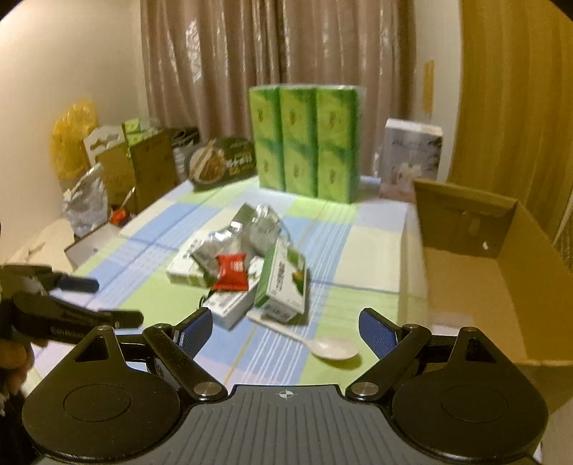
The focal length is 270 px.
Looking through the camera, how would the cardboard container near <480, 264> have to move, left/right, up/down and forward/back, to end up at the green-and-white box near <281, 291>? (in centimetres)
left by 36.0 cm, down by 2.3 cm, back by 7.4 cm

With the gripper fingers opening to 4 cm, is the green-and-white box near <281, 291> narrow enough to fit between them? Return a boolean.
false

